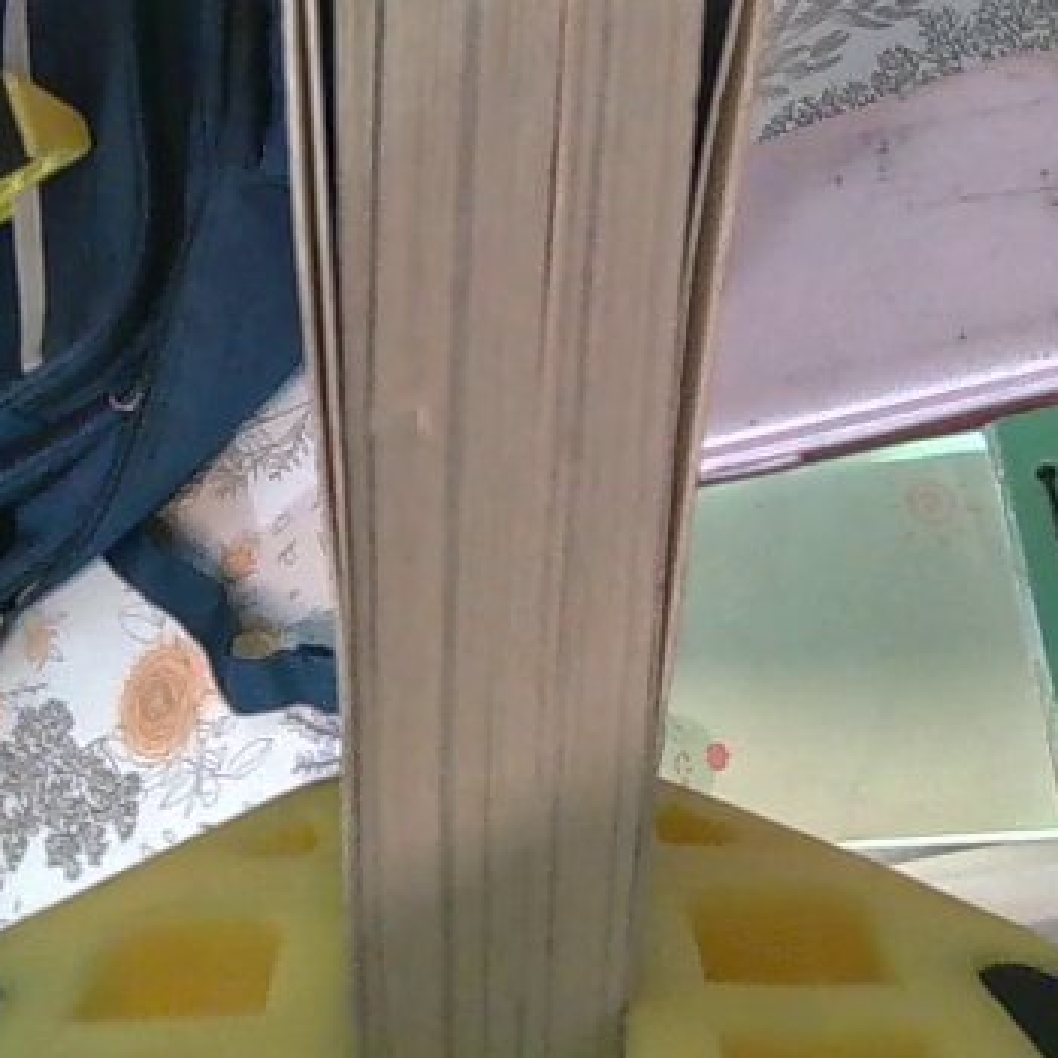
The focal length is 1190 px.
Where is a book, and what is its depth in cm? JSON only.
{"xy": [914, 666], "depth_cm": 26.5}
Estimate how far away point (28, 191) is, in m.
0.44
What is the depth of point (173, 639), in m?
0.42
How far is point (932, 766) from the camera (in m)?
0.26
